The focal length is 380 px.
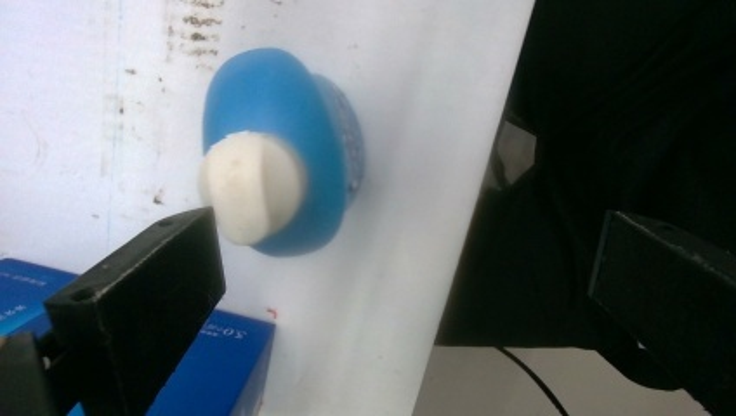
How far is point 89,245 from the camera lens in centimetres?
32.5

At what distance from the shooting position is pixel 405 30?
279mm

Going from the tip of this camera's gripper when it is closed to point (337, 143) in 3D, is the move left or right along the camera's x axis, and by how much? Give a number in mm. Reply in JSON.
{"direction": "left", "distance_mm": 22}

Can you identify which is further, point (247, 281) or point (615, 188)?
point (615, 188)

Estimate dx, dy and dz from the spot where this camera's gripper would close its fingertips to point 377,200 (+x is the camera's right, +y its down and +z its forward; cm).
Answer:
(-0.2, -0.9, 19.6)

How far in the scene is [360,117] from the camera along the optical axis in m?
0.294

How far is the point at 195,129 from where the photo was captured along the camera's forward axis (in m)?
0.300

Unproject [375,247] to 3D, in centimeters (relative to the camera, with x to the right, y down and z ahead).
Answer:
(0.6, 3.2, 31.6)

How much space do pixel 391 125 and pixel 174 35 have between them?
0.586 ft

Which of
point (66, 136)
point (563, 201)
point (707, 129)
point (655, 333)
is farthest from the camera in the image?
point (563, 201)

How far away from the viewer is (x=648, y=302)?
7.8cm

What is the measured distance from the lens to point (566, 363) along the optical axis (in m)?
1.020

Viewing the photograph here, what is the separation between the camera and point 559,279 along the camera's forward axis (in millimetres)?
415

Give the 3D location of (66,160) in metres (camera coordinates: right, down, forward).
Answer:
(-0.249, -0.040, 0.309)

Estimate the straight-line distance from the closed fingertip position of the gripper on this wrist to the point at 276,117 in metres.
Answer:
0.055

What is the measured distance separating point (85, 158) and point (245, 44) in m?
0.164

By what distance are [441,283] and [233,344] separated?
6.95 inches

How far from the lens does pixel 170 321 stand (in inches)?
2.94

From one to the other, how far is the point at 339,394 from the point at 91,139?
307mm

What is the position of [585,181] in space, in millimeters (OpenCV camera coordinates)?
(231, -29, 399)

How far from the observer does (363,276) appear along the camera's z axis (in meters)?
0.322

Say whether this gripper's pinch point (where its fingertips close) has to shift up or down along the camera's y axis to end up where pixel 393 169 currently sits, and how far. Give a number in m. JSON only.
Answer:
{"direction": "up", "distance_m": 0.033}

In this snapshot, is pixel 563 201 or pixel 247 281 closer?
pixel 247 281

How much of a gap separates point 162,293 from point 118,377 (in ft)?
0.052

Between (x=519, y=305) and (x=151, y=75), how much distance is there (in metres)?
0.424

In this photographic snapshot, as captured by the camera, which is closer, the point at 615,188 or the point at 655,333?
the point at 655,333

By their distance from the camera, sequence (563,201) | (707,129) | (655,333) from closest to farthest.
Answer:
1. (655,333)
2. (707,129)
3. (563,201)
